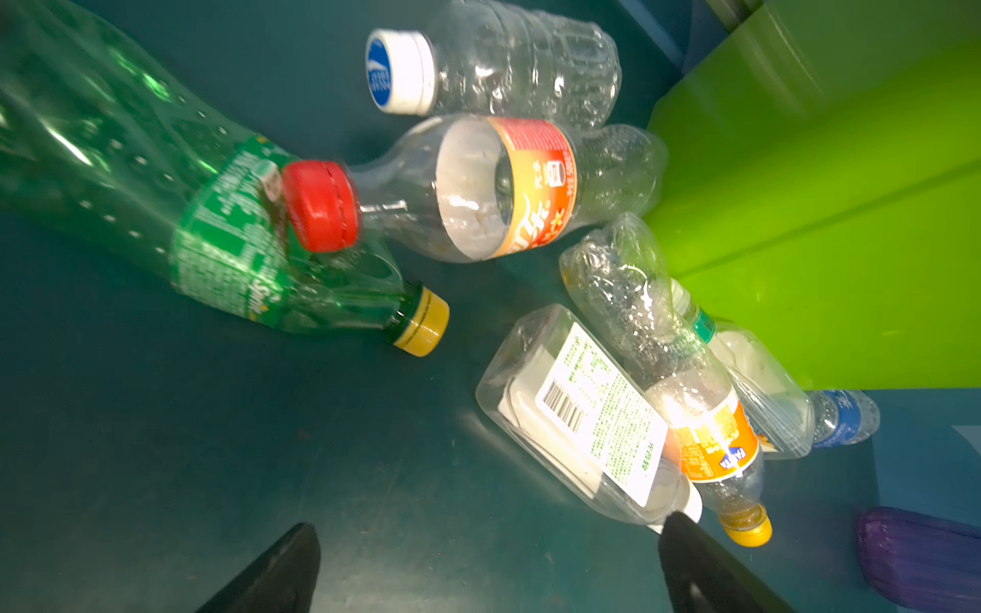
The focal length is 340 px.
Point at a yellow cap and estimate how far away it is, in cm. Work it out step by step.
Location: (420, 337)
Edges: (410, 353), (440, 297)
Size in the image = √((440 − 410)² + (353 − 297)²) = 64 px
Real size ≈ 2.7 cm
Distance = focal length × real size ÷ size in the image = 340 × 2.7 ÷ 64 = 14.3 cm
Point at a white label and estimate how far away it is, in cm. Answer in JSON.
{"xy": [587, 397], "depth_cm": 17.8}
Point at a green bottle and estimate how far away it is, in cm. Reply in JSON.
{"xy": [127, 164], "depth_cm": 9.6}
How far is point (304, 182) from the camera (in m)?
0.11
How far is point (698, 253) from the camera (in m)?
0.23
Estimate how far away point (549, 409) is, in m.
0.17
